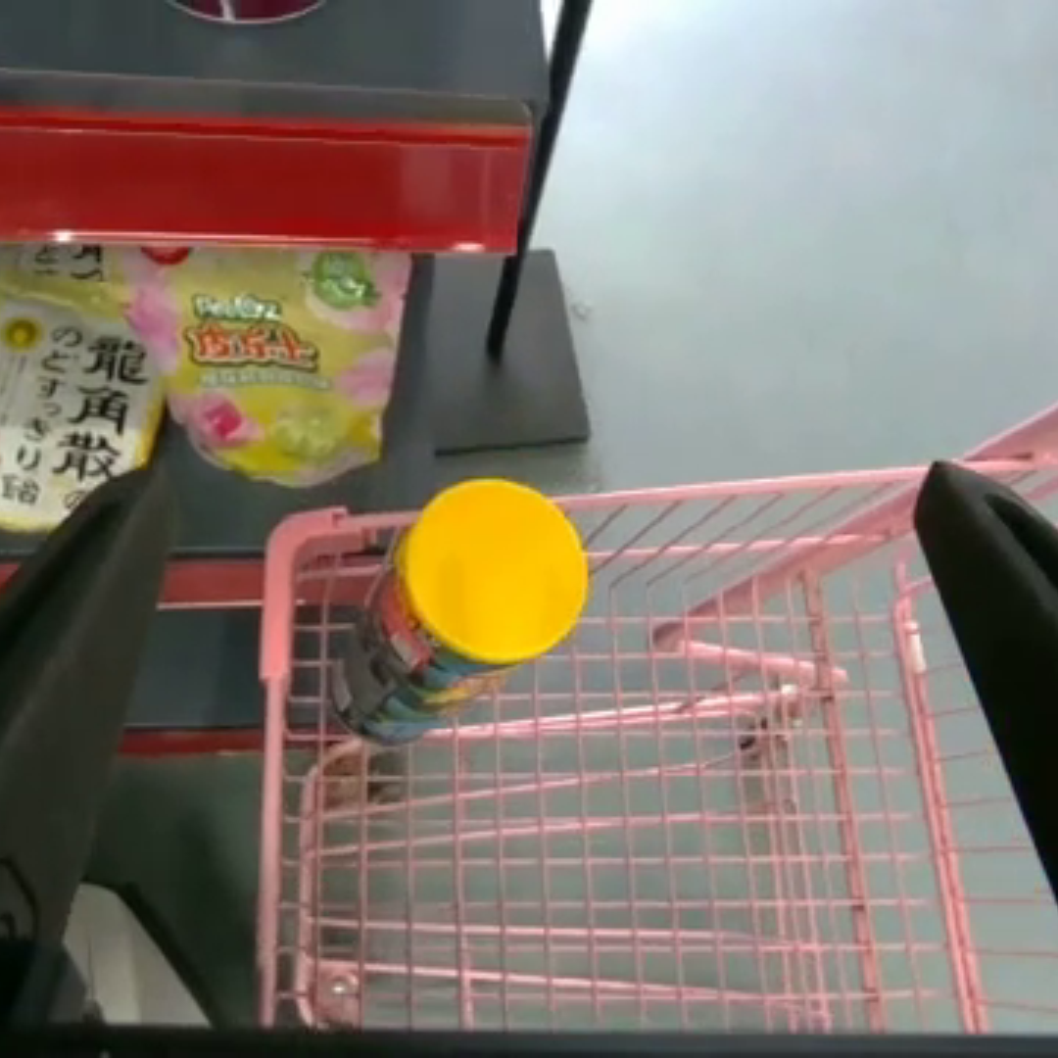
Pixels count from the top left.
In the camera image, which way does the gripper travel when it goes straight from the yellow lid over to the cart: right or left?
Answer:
right
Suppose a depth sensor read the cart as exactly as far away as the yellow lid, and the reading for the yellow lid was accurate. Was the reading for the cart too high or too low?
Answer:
too low
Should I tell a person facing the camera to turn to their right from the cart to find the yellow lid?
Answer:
yes
